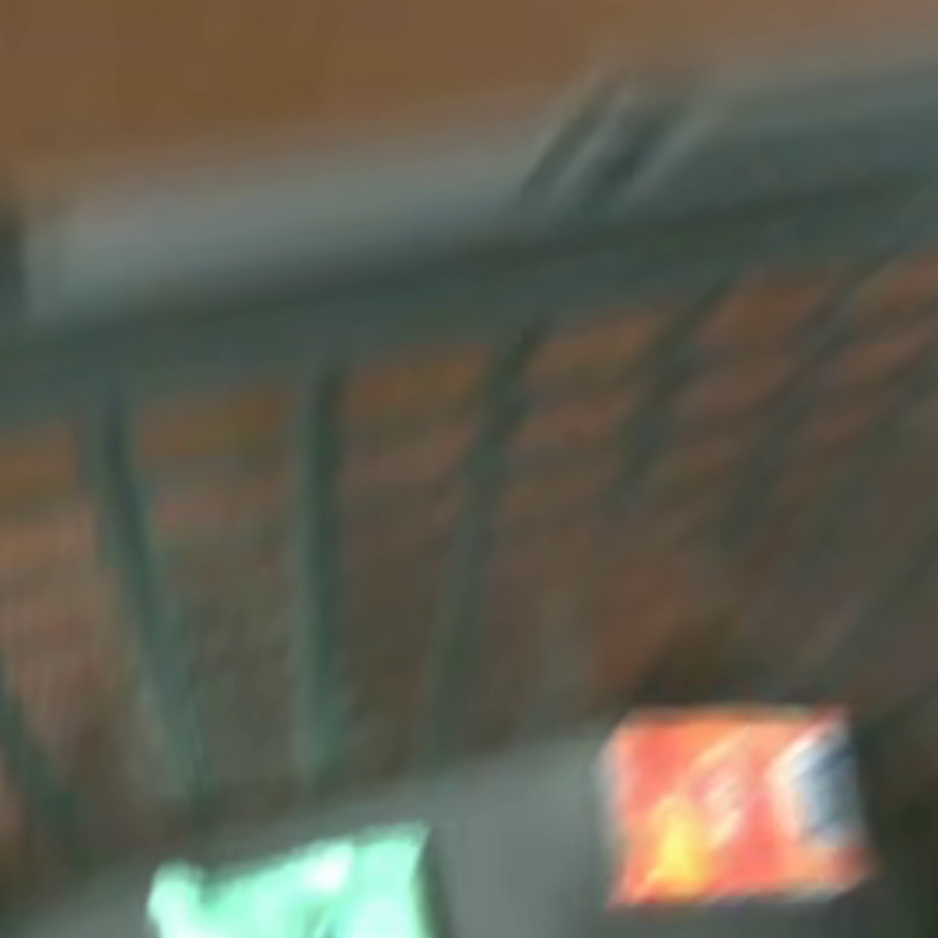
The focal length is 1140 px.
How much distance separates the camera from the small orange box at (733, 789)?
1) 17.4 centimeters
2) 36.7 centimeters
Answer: 2
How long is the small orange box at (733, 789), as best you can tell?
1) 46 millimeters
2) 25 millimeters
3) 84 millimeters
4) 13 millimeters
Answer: 3
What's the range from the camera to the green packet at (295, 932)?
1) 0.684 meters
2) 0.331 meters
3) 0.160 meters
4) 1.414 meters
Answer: 2
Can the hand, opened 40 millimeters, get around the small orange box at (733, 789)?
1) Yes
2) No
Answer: 2
